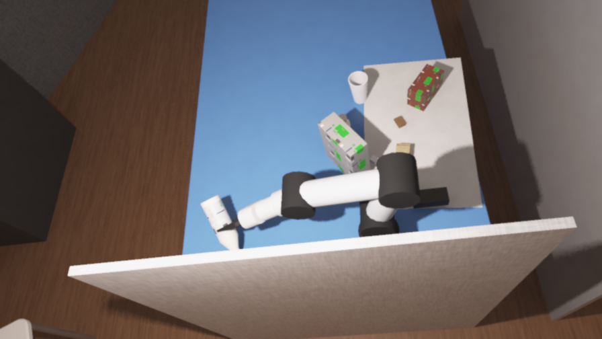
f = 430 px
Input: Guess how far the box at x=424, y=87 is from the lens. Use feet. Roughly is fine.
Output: Looks like 5 ft.
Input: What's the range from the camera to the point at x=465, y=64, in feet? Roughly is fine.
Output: About 8 ft from the camera.
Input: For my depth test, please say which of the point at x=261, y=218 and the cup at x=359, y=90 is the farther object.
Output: The cup at x=359, y=90 is the more distant one.
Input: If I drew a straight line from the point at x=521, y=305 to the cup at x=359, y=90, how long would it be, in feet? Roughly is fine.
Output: The distance is about 4 ft.
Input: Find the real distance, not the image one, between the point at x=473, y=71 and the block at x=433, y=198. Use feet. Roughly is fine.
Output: Somewhere around 4 ft.
